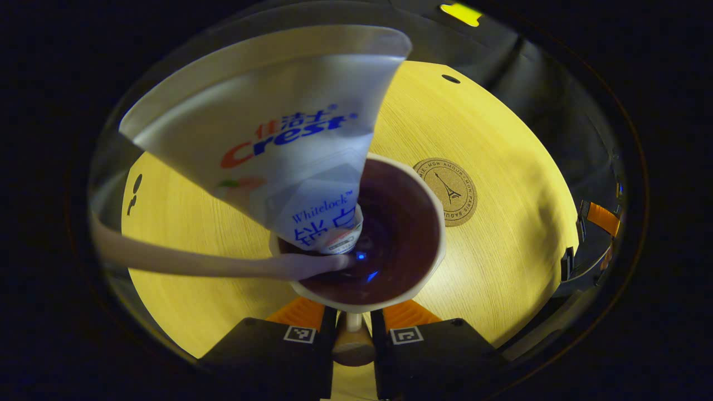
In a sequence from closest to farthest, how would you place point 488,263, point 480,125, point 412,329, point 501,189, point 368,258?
point 412,329, point 368,258, point 488,263, point 501,189, point 480,125

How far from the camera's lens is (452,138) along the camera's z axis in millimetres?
220

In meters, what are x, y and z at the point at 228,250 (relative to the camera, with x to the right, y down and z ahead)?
(-0.136, 0.053, 0.148)

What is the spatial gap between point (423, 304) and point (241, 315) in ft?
0.63

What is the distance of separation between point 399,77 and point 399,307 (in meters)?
0.42

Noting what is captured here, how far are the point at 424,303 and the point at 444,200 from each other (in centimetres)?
12.9

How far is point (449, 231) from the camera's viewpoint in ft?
0.57

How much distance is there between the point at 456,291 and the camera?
5.89 inches

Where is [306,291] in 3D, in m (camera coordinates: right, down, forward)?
(-0.026, 0.049, 0.079)

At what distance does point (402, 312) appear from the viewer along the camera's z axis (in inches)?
3.30

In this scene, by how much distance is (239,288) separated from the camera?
137 millimetres

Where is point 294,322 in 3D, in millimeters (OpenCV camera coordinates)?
(-32, 70, 71)

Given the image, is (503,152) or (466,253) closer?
(466,253)

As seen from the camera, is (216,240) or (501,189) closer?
(216,240)

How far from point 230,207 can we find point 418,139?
250 mm

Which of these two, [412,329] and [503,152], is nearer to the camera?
[412,329]

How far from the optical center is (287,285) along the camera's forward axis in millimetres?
145

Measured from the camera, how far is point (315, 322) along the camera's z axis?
2.91 inches

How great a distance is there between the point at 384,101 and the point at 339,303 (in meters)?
0.29

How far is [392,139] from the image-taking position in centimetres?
20.8

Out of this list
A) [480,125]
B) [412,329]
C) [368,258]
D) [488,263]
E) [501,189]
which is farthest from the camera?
[480,125]

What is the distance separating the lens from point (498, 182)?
0.660ft

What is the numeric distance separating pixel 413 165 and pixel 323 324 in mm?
195
